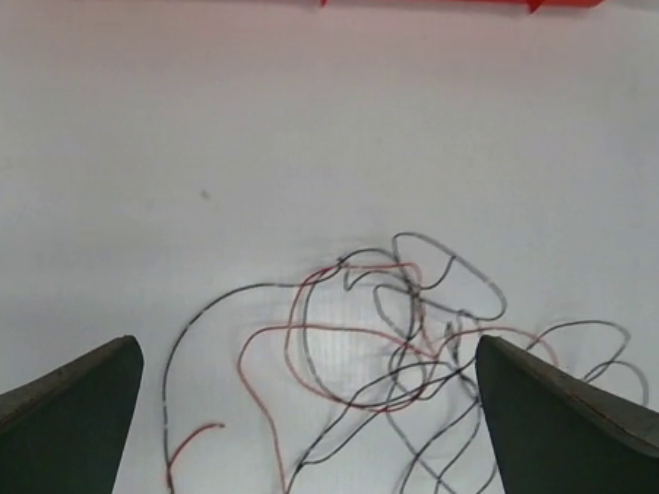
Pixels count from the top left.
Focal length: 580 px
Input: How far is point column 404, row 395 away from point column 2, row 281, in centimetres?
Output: 25.0 centimetres
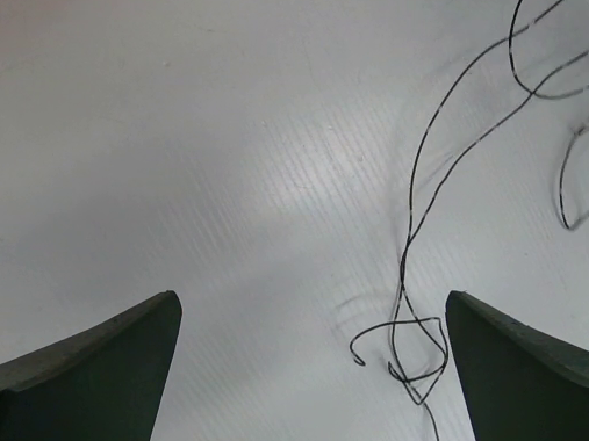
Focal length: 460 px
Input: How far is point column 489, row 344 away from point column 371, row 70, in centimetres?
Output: 19.7 centimetres
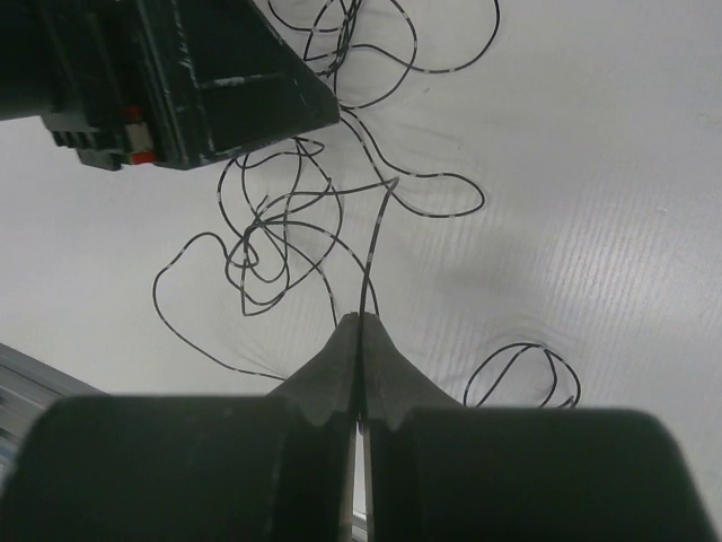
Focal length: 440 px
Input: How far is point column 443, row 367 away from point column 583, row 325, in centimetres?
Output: 7.9 centimetres
